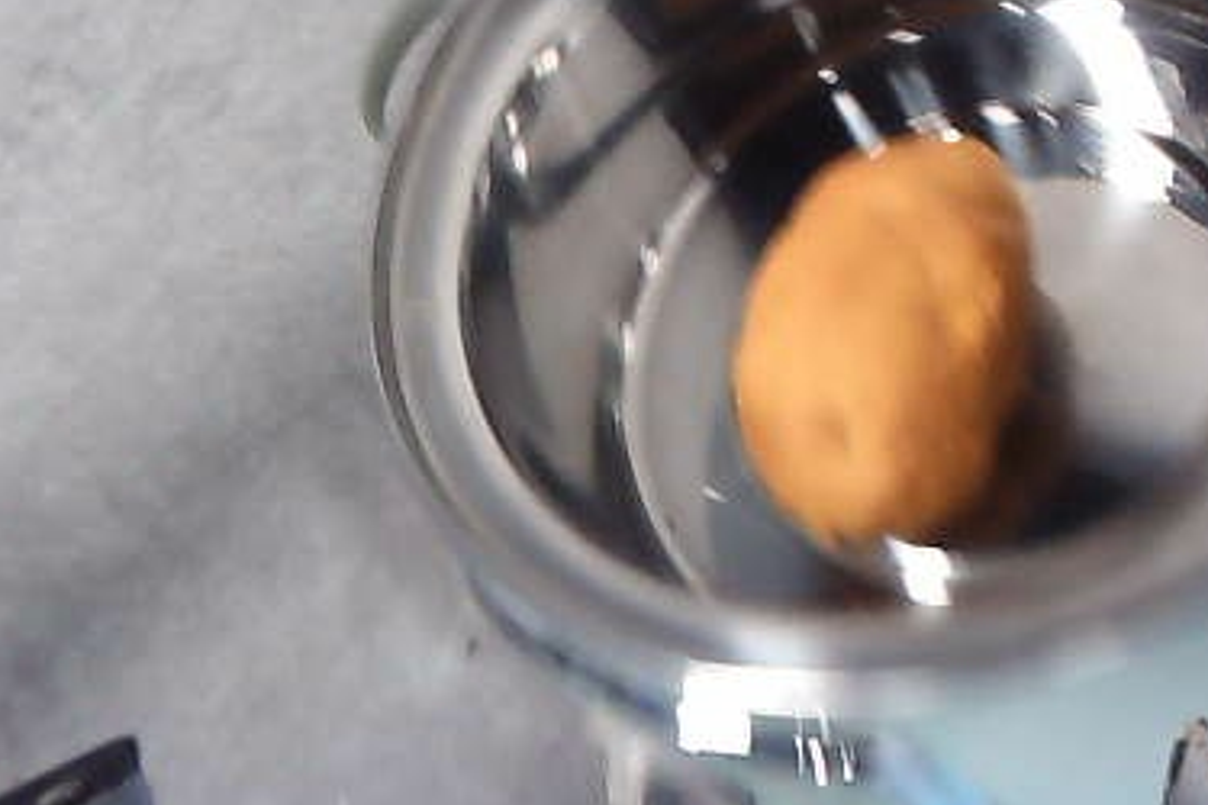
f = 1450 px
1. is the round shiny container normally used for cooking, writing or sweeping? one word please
cooking
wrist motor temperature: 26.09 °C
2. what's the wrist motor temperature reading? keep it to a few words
26.09 °c
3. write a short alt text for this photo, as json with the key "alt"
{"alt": "a blurry orange-brown lump inside a shiny metal bowl on a grey surface"}
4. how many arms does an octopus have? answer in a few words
eight arms
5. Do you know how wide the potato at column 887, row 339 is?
0.066 metres
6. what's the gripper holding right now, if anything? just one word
nothing
